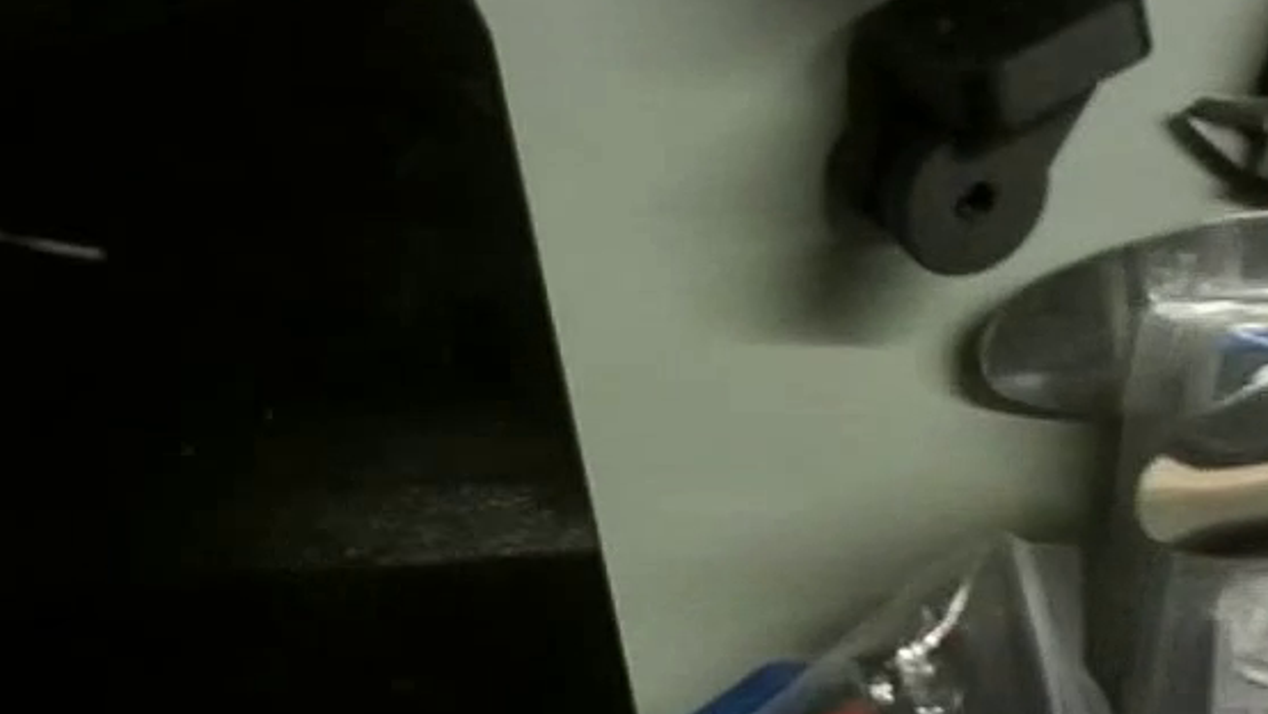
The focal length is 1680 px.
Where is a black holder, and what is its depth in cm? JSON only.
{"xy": [987, 56], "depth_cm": 24.7}
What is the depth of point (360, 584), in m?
0.27
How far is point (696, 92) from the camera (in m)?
0.28
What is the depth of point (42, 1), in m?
0.23
